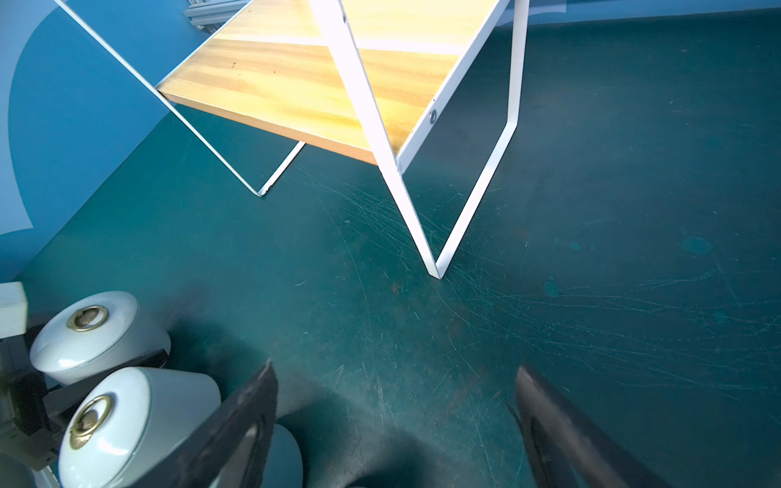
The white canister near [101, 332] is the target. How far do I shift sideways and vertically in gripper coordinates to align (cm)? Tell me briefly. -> You'd move 26.3 centimetres left and 9.9 centimetres down.
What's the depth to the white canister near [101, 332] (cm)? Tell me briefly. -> 24.9 centimetres.
